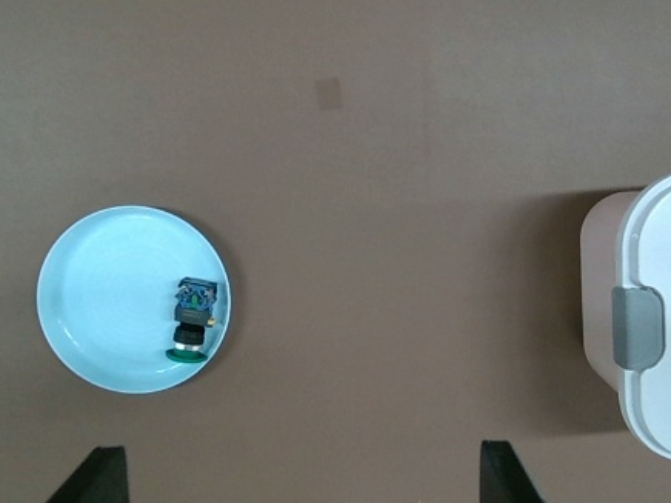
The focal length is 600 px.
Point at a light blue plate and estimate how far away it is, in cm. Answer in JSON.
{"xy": [113, 271], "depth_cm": 58.6}
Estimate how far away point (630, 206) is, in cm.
46.1
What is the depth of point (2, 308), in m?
0.59
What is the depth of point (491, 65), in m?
0.59
